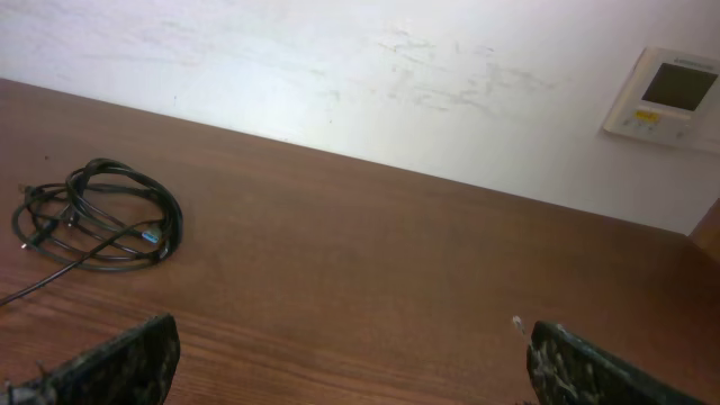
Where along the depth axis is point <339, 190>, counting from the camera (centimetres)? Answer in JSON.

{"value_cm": 51.5}

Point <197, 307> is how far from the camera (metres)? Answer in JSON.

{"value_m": 0.296}

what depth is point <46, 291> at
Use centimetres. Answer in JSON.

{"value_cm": 27.9}

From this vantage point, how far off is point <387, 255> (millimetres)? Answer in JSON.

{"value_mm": 409}

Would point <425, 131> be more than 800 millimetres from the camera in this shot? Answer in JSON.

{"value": false}

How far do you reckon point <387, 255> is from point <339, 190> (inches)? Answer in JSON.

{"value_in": 5.7}

